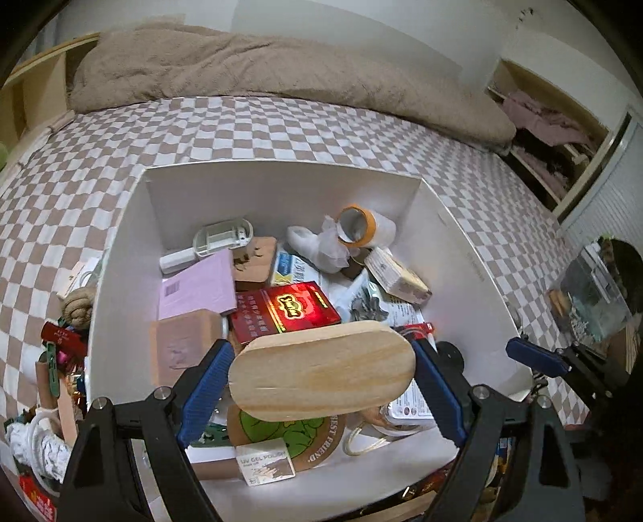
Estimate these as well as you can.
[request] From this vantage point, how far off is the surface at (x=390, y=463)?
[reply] 138mm
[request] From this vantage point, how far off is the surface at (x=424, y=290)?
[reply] 261mm
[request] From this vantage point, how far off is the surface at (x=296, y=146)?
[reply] 450mm
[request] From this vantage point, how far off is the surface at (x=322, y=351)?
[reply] 99mm
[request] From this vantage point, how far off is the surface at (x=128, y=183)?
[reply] 296mm
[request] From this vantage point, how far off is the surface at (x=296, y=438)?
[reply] 168mm
